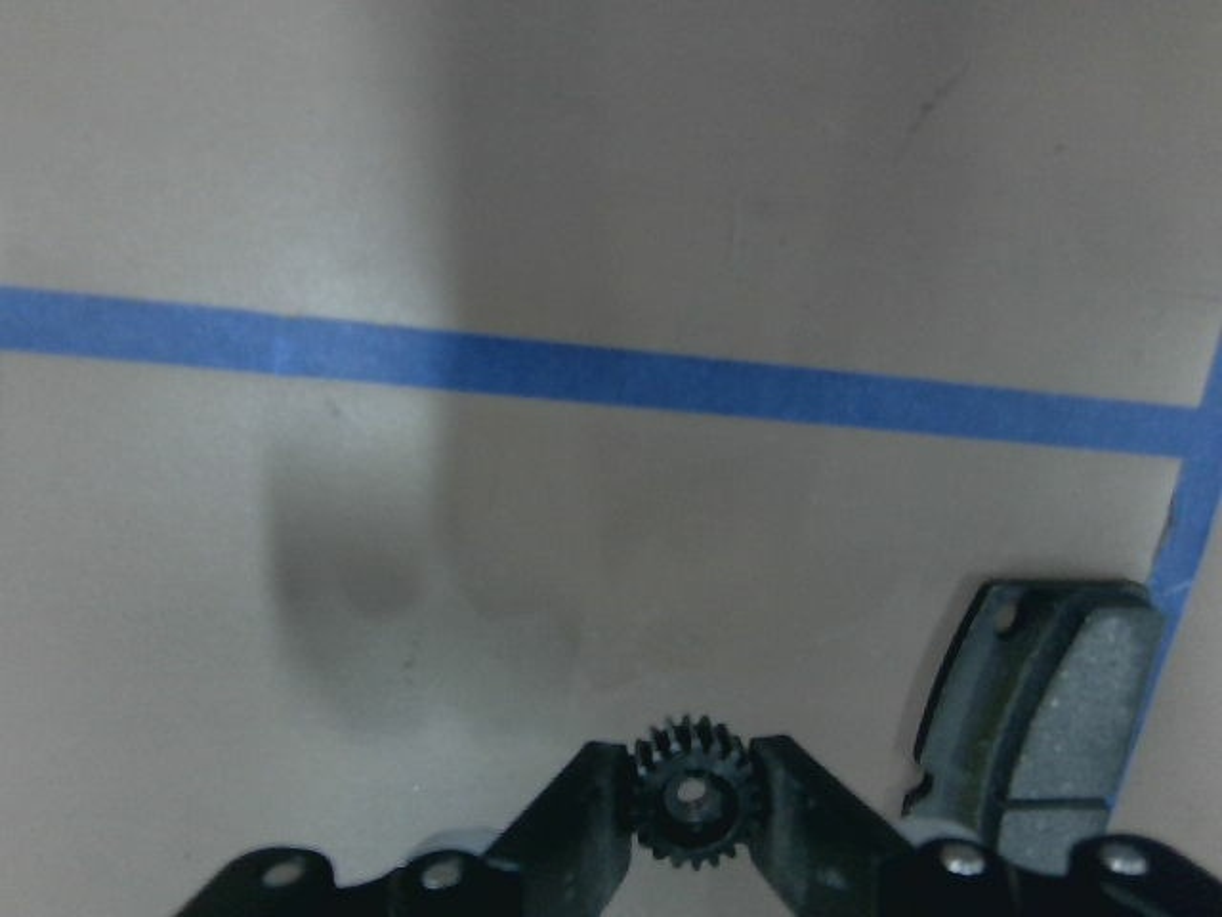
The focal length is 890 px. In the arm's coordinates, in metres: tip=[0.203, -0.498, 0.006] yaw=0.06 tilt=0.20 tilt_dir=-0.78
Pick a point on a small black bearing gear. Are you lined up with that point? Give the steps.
Small black bearing gear: pixel (697, 784)
Where the gripper would land: (684, 779)
Offset right in the image ≈ -0.001 m
Offset up in the image ≈ 0.011 m
Image right, in the arm's axes = (cos(yaw), sin(yaw)) = (cos(0.06), sin(0.06)) = (0.998, 0.060)
Image up, in the arm's axes = (-sin(yaw), cos(yaw)) = (-0.060, 0.998)
Move = offset right × image right + offset up × image up = -0.001 × (0.998, 0.060) + 0.011 × (-0.060, 0.998) = (-0.002, 0.011) m
Goal = tip + move = (0.203, -0.498) + (-0.002, 0.011) = (0.201, -0.487) m
Distance to move = √((-0.002)² + 0.011²) = 0.011 m
Lined up (within 0.02 m)? 0.011 < 0.02, so yes
